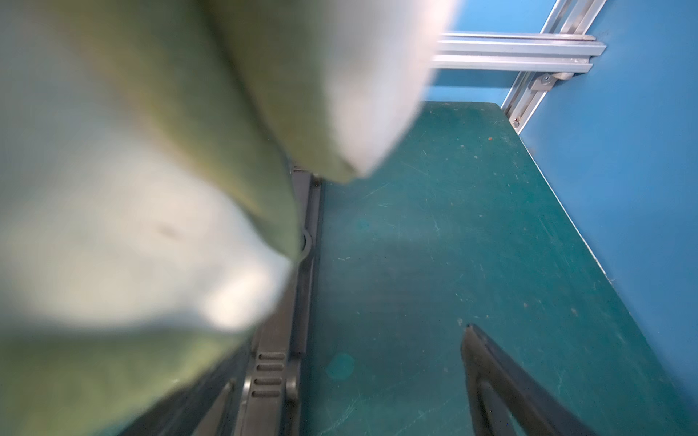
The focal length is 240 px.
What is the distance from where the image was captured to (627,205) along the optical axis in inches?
9.50

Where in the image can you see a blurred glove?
(151, 196)

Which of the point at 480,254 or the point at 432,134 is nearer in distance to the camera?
the point at 480,254

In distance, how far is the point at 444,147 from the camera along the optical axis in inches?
12.68

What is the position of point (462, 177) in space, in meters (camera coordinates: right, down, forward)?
(0.135, -0.031, 0.291)

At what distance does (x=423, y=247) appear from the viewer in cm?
23.5

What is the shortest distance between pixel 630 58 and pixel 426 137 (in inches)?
7.99

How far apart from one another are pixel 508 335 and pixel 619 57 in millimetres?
291

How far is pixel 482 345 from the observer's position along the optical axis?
85 millimetres

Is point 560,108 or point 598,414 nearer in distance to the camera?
point 598,414

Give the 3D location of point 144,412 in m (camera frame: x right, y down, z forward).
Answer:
(-0.053, 0.050, 0.063)

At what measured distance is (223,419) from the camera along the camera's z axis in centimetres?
8.7

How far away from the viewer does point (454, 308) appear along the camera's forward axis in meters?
0.202

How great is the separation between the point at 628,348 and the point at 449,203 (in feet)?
0.553

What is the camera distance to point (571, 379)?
0.175 m

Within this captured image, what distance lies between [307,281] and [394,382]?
0.297 ft

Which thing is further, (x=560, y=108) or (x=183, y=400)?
(x=560, y=108)

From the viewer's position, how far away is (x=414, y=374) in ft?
0.572
